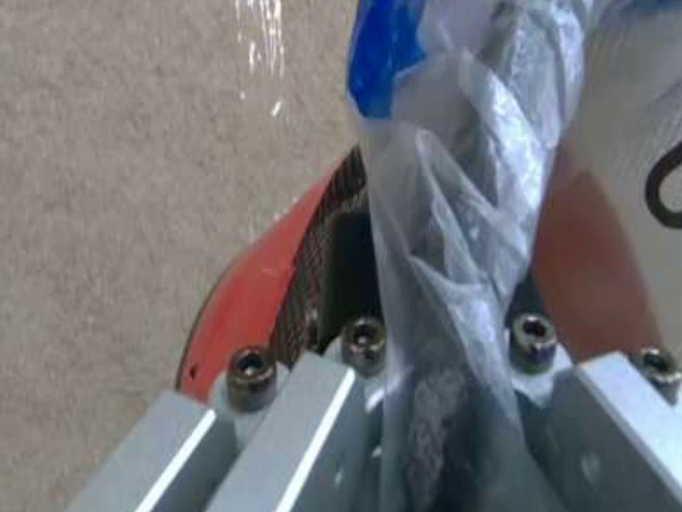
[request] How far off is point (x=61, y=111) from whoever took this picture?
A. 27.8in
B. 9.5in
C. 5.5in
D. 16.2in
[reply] D
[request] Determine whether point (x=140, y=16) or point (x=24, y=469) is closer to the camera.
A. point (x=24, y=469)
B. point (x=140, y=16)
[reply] A
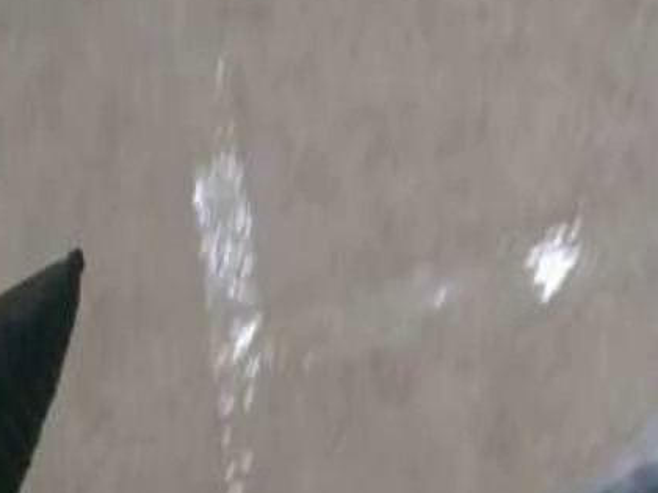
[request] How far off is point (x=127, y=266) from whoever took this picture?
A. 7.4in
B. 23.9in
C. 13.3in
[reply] B
